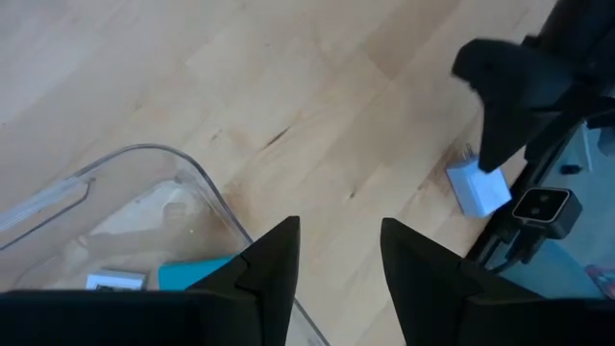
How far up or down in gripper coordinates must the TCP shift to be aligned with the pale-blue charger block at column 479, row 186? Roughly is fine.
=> 6 centimeters down.
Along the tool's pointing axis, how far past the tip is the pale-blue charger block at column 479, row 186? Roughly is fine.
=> 19 centimeters forward.
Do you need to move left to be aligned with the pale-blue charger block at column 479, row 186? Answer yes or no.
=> No
